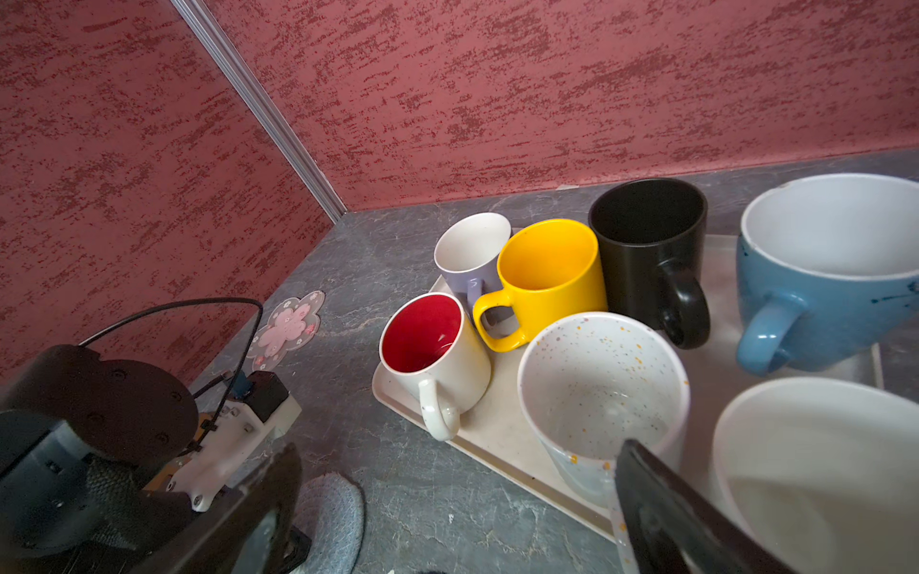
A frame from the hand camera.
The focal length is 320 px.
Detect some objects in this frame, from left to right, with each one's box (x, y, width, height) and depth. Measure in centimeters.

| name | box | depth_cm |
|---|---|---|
| pink flower coaster | [247, 290, 78, 81] | 54.2 |
| gray fabric coaster | [293, 473, 71, 101] | 29.9 |
| white mug | [379, 293, 112, 148] | 33.7 |
| blue mug | [434, 212, 79, 114] | 38.1 |
| yellow mug | [473, 219, 135, 134] | 31.3 |
| white speckled mug | [517, 312, 173, 259] | 25.7 |
| black mug | [588, 178, 122, 171] | 29.2 |

